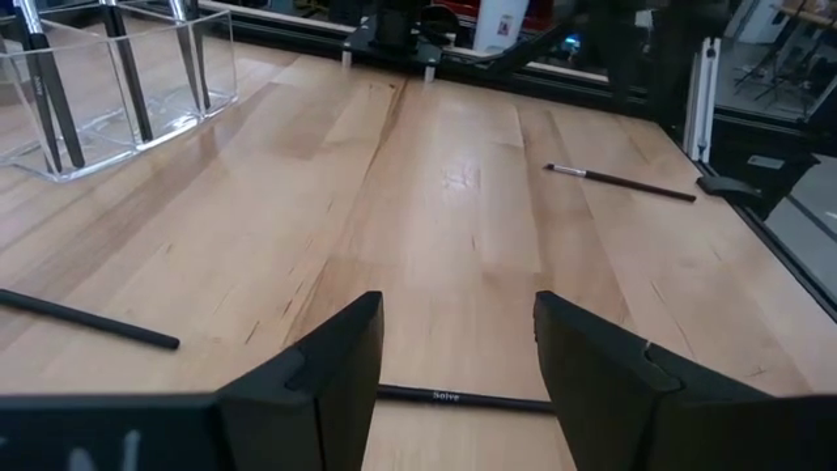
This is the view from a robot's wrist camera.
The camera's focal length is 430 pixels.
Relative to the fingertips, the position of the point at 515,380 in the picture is lower.
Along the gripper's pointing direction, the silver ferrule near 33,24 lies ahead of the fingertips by 0.191 m.
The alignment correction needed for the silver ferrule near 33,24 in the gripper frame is 0.249 m to the left and 0.091 m up.
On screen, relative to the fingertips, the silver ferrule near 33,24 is higher.
